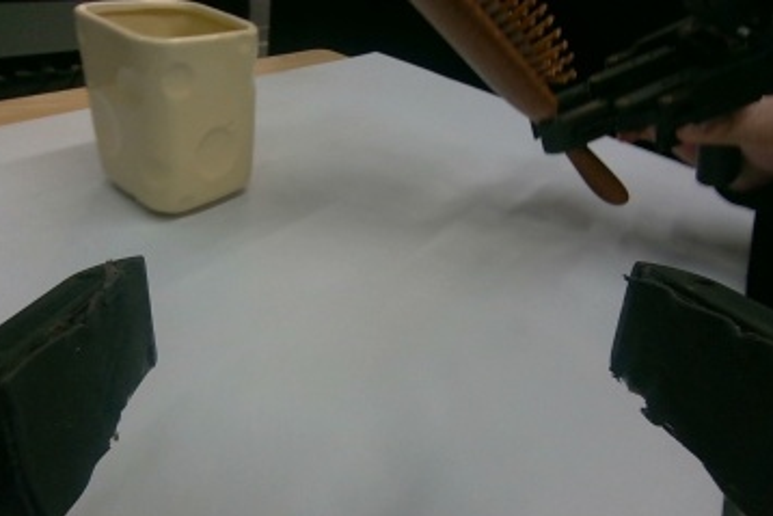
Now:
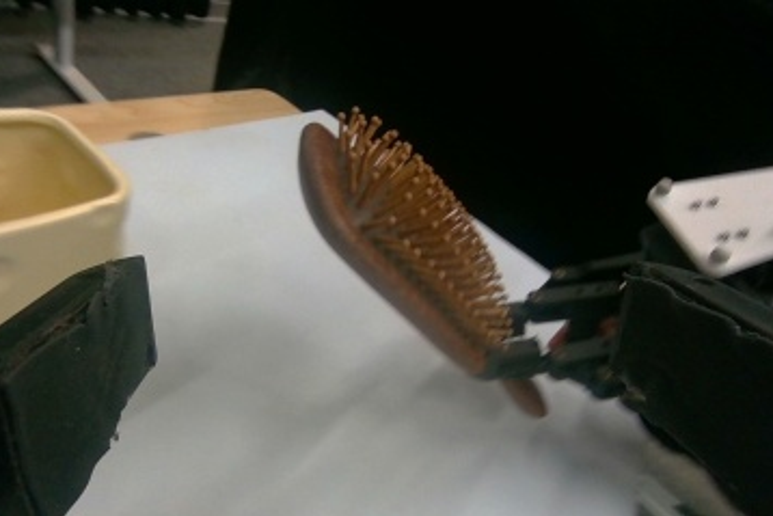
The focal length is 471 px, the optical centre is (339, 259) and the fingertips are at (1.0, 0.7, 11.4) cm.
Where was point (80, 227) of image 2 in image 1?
[230, 50]
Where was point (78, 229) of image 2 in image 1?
[229, 51]
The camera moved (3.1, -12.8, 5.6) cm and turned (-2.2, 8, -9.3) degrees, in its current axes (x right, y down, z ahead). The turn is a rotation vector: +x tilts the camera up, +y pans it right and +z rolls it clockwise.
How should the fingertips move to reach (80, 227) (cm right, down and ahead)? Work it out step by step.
Same point in image 1: (230, 50)
Lens distortion: small
Without the rotation = (230, 50) rotated by (2.2, -8, 9.3) degrees = (195, -2)
Shift in y = -2 - 227 = -229 px
Pixels from centre = -2 - 259 = -261 px
Depth = (focal length × move down - pixels from centre × move ahead) / shift = (471 × (-12.8) - (-261) × 5.6) / (-229) = (-6028.8 - (-1461.6)) / (-229) = -4567.2 / (-229) = 19.9 cm
Right of the camera = (x - centre x) × depth / focal length = (80 - 339) × 19.9 / 471 = -10.9 cm
Down from the camera = (y - centre y) × depth / focal length = (227 - 259) × 19.9 / 471 = -1.4 cm
Offset = (right, down, depth) - fingertips = (-10.9, -1.4, 19.9) - (1.0, 0.7, 11.4) = (-11.9, -2.1, 8.5) cm
Between the fingers? no
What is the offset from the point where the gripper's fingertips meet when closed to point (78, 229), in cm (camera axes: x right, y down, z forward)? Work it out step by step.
Same point in image 1: (229, 51)
Lens distortion: small
Without the rotation = (229, 51) rotated by (2.2, -8, 9.3) degrees = (194, -1)
Shift in y = -1 - 229 = -230 px
Pixels from centre = -1 - 259 = -260 px
Depth = (focal length × move down - pixels from centre × move ahead) / shift = (471 × (-12.8) - (-260) × 5.6) / (-230) = (-6028.8 - (-1456)) / (-230) = -4572.8 / (-230) = 19.9 cm
Right of the camera = (x - centre x) × depth / focal length = (78 - 339) × 19.9 / 471 = -11.0 cm
Down from the camera = (y - centre y) × depth / focal length = (229 - 259) × 19.9 / 471 = -1.3 cm
Offset = (right, down, depth) - fingertips = (-11.0, -1.3, 19.9) - (1.0, 0.7, 11.4) = (-12.0, -2.0, 8.5) cm
Between the fingers? no
